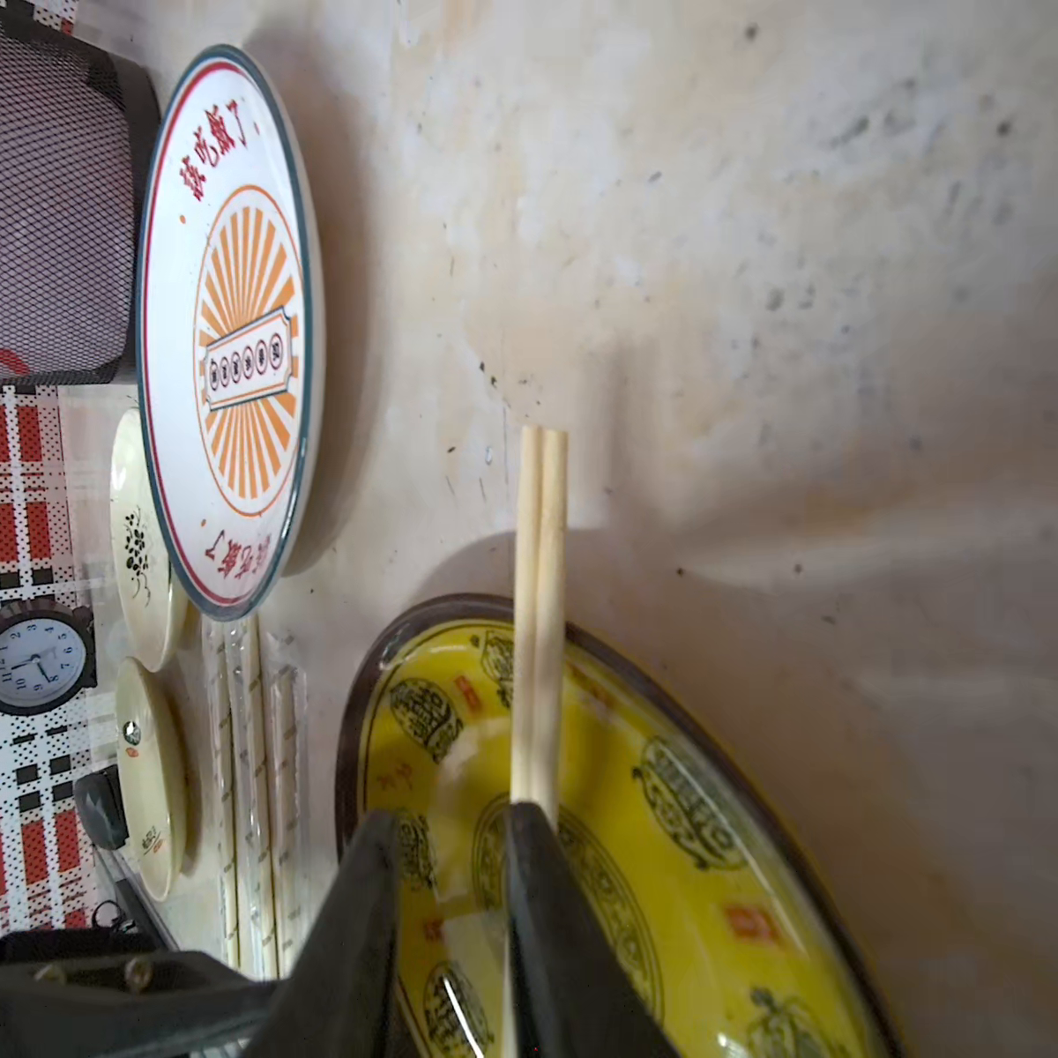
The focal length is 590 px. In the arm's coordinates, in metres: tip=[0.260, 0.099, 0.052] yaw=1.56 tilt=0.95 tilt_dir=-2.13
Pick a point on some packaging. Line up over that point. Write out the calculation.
Packaging: pixel (252, 787)
Going straight down, the gripper lands at: (607, 782)
Gap right in the image ≈ -0.208 m
Gap up in the image ≈ -0.077 m
Image right, in the arm's axes = (cos(yaw), sin(yaw)) = (cos(1.56), sin(1.56)) = (0.011, 1.000)
Image up, in the arm's axes = (-sin(yaw), cos(yaw)) = (-1.000, 0.011)
Move = gap right × image right + gap up × image up = -0.208 × (0.011, 1.000) + (-0.077) × (-1.000, 0.011) = (0.075, -0.209) m
New position = tip + move = (0.260, 0.099) + (0.075, -0.209) = (0.335, -0.110) m
Distance to move = √(0.075² + (-0.209)²) = 0.222 m
Already lined up (within 0.02 m)? 0.222 ≥ 0.02, so no
